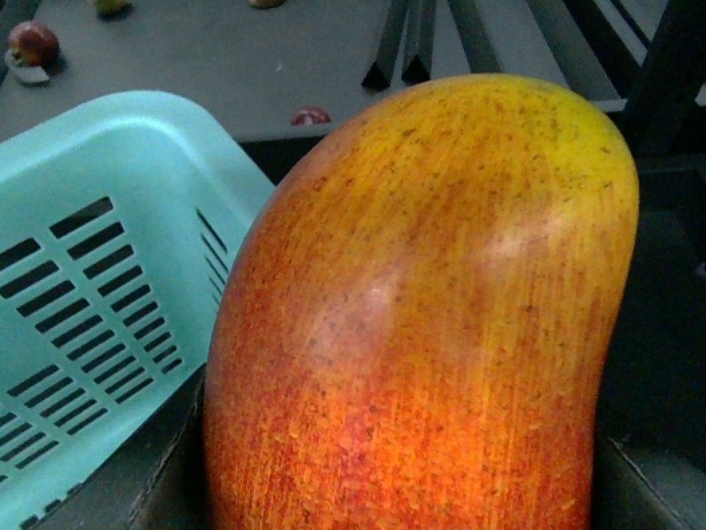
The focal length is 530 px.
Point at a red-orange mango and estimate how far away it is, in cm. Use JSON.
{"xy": [427, 354], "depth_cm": 5.9}
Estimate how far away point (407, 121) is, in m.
0.067
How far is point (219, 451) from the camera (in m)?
0.071
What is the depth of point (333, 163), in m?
0.067
